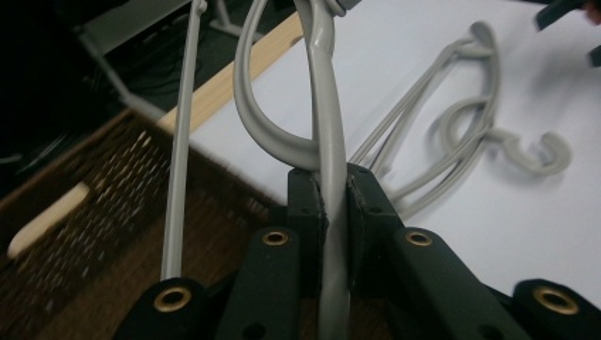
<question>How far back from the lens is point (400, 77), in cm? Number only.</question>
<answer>47.7</answer>
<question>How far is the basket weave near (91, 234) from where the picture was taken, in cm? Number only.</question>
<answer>32.1</answer>
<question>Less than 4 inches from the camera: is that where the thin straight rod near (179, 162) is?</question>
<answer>No.</answer>
